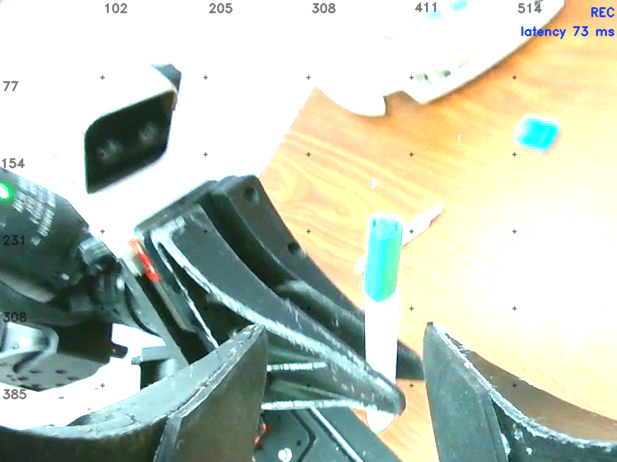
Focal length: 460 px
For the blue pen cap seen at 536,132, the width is 0.036 metres.
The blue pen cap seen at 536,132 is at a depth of 0.412 metres.
